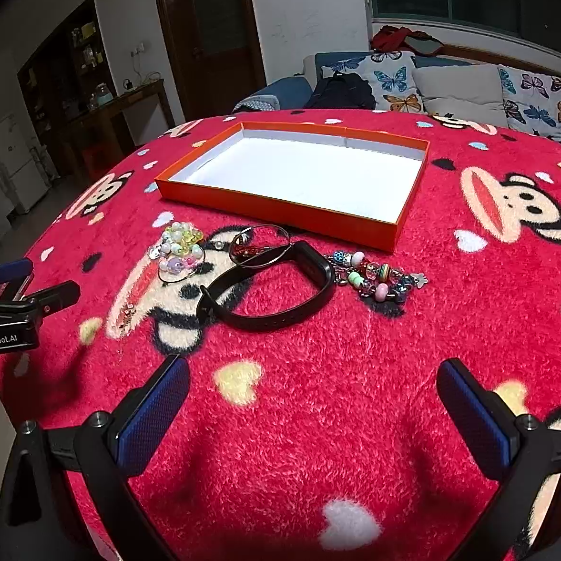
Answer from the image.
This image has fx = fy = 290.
Prompt: how far away is the black backpack from the camera in this shot
Answer in inches. A rough figure will do.
Response: 53

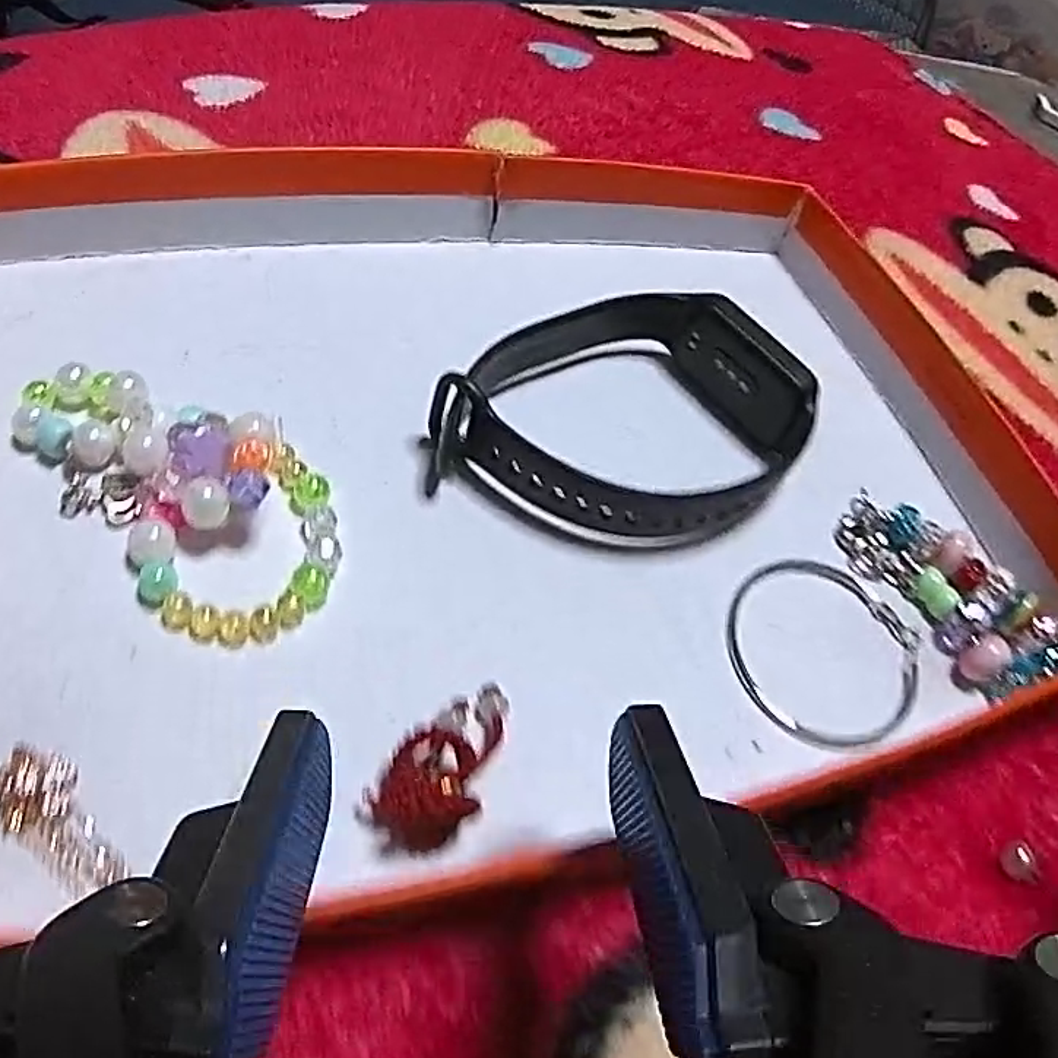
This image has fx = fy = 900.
Prompt: how far away is the red knotted charm from the camera in this shot
Answer in inches. A rough figure will do.
Response: 6

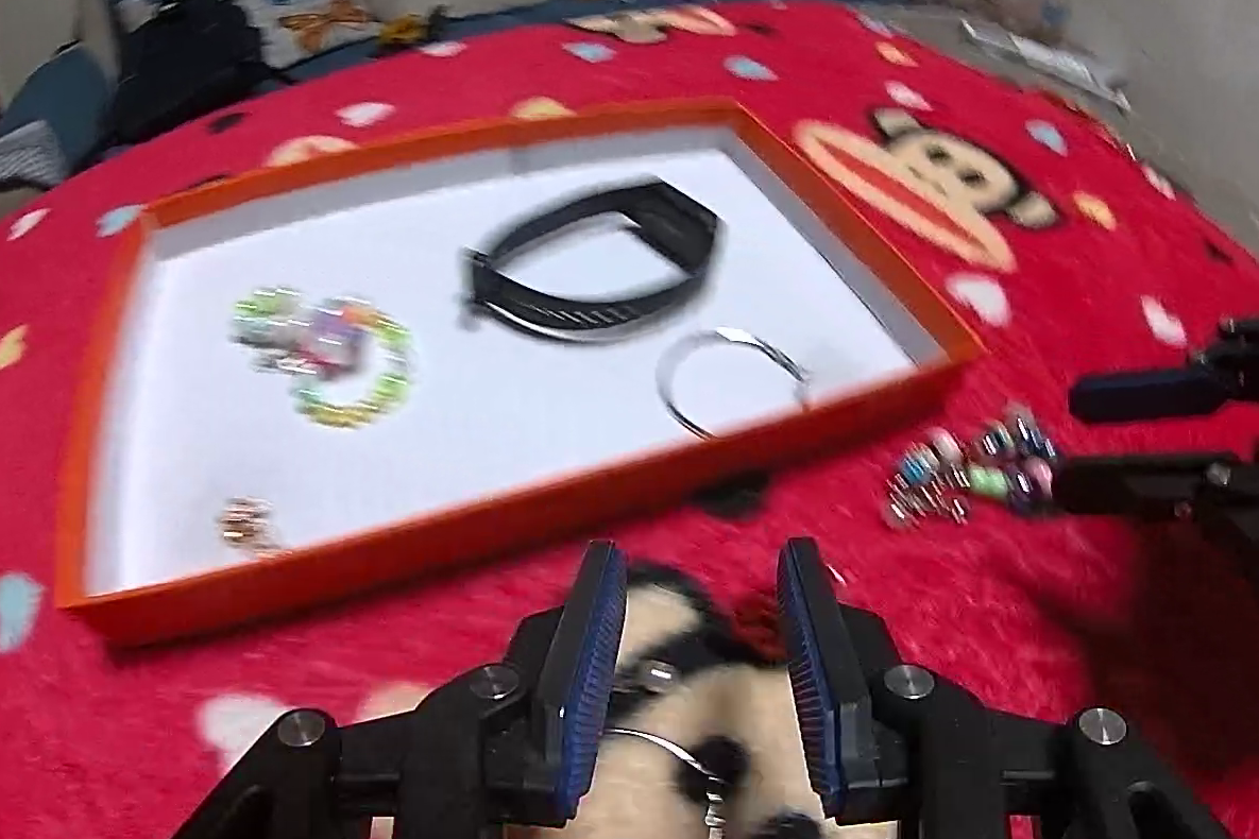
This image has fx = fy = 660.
Prompt: how far away is the black wristband from the camera in this shot
Answer in inches. A rough figure will do.
Response: 10

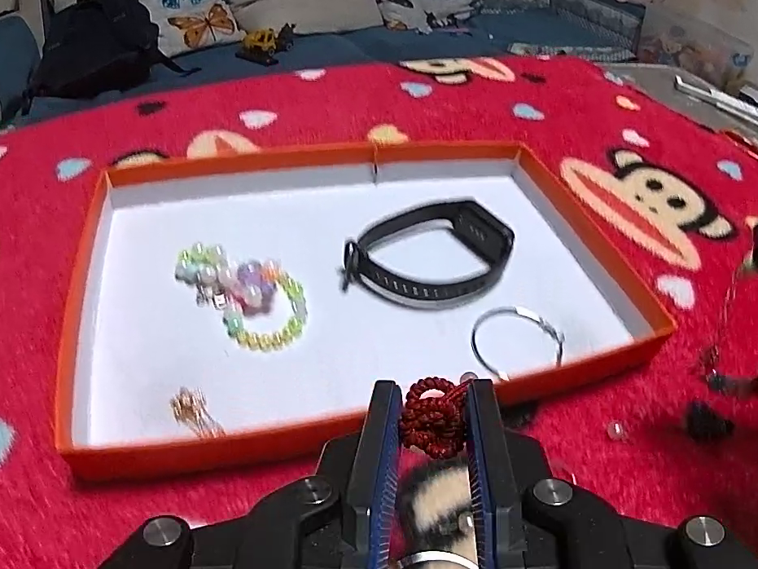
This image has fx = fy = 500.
Prompt: how far away is the black backpack from the camera in this shot
Answer in inches. A rough figure will do.
Response: 40

